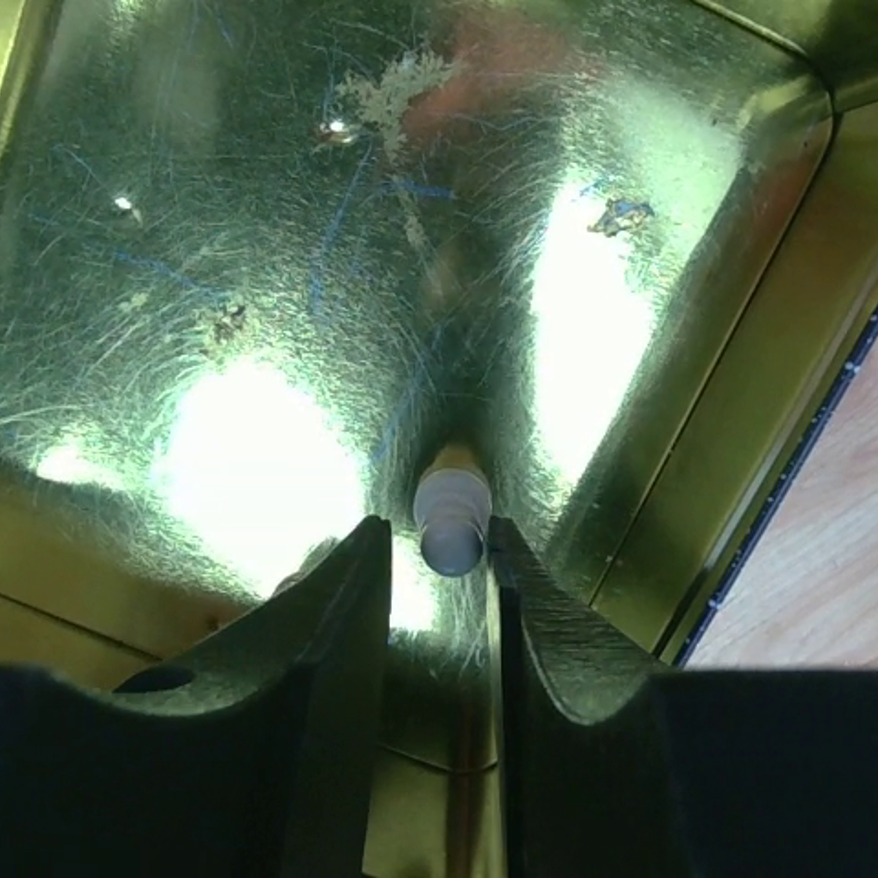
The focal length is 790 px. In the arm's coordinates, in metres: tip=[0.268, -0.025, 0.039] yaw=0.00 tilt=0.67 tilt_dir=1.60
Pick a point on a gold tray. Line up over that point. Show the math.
Gold tray: at (156, 256)
Spot straight below the gripper: (438, 537)
Error right in the picture ≈ -0.057 m
Error up in the picture ≈ 0.052 m
Picture right, in the arm's axes = (cos(yaw), sin(yaw)) = (cos(0.00), sin(0.00)) = (1.000, 0.000)
Picture up, in the arm's axes = (-sin(yaw), cos(yaw)) = (0.000, 1.000)
Move = error right × picture right + error up × picture up = -0.057 × (1.000, 0.000) + 0.052 × (0.000, 1.000) = (-0.057, 0.052) m
New position = tip + move = (0.268, -0.025) + (-0.057, 0.052) = (0.211, 0.027) m
Distance to move = √((-0.057)² + 0.052²) = 0.077 m
Lined up before the move (within 0.02 m)? 0.077 ≥ 0.02, so no
